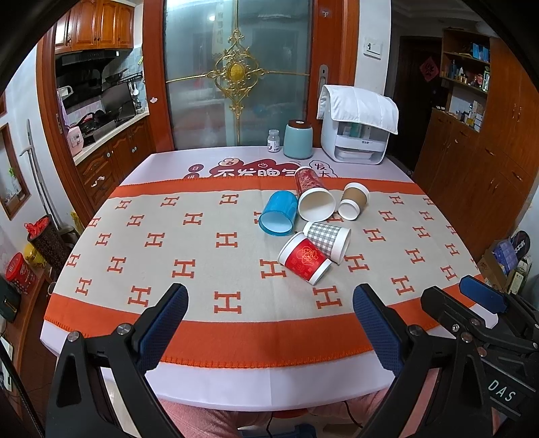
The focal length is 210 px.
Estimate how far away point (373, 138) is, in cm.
71.0
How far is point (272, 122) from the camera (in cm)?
86.6
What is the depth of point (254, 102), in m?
0.79
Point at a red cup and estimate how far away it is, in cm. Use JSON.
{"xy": [300, 256], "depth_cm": 35.6}
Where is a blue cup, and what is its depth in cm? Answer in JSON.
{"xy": [276, 221], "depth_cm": 45.7}
